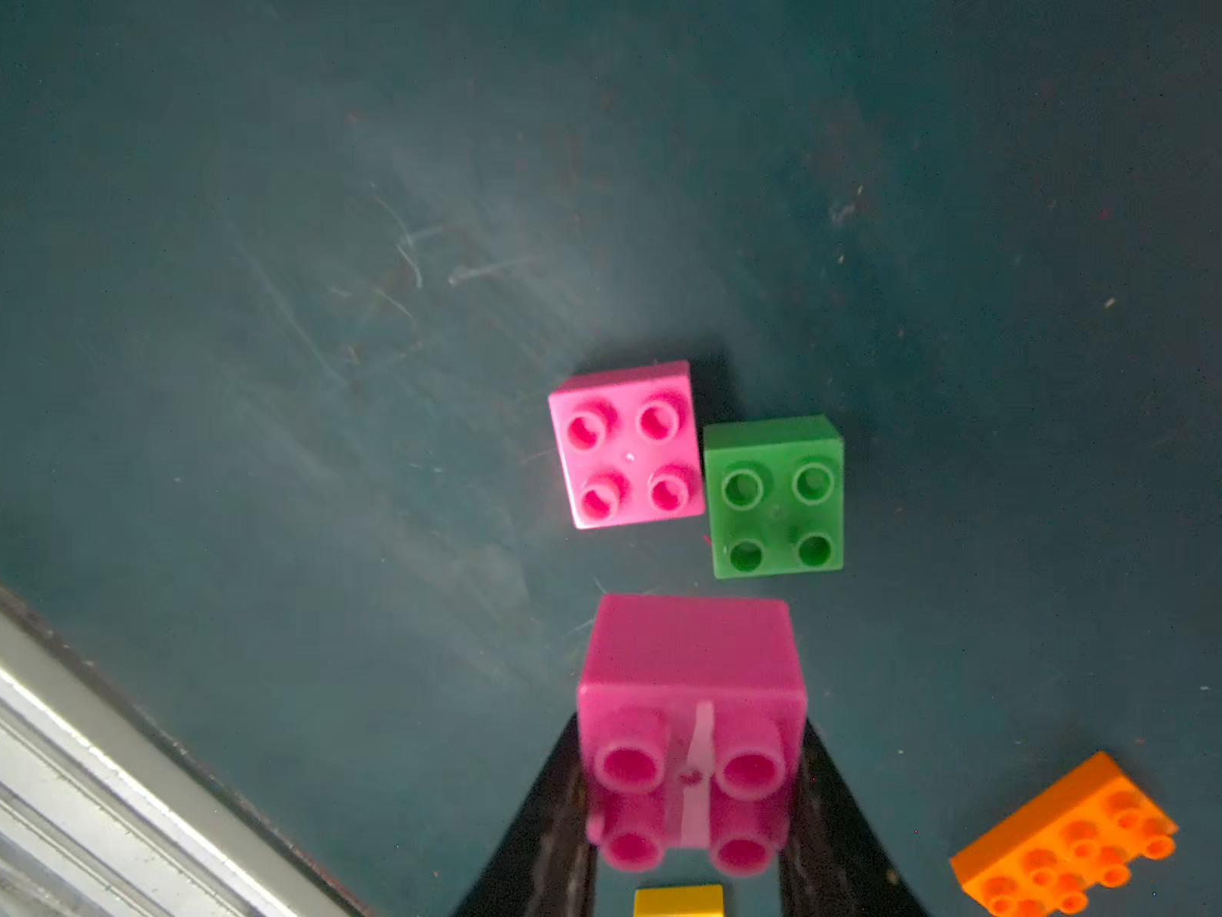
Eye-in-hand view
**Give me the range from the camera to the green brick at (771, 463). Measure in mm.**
approx. 122 mm

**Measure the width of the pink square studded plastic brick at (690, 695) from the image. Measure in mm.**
approx. 33 mm

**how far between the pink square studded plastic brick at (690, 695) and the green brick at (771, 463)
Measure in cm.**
approx. 6.2 cm

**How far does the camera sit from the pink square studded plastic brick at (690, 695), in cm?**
approx. 7.3 cm

